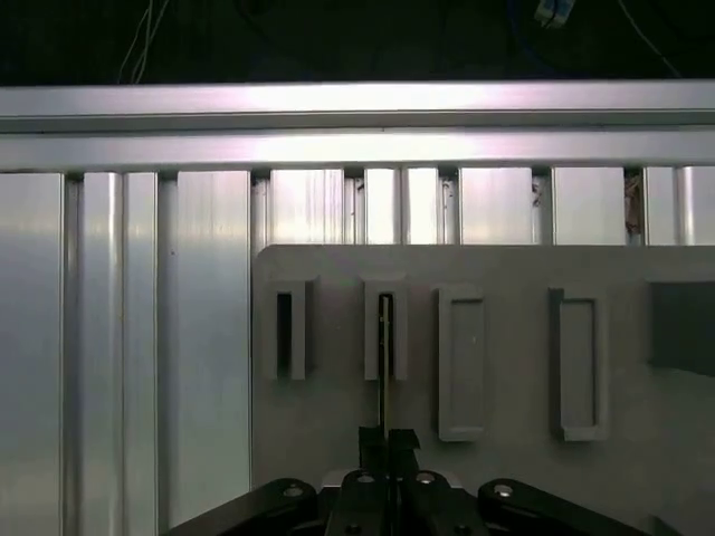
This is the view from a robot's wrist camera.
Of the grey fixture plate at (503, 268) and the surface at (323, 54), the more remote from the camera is the surface at (323, 54).
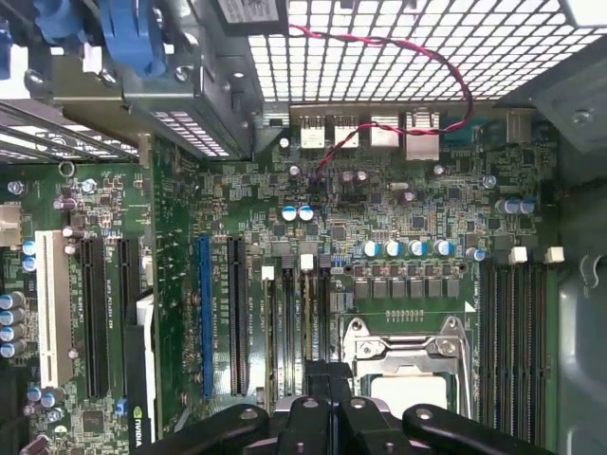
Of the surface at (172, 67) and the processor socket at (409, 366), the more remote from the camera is the processor socket at (409, 366).
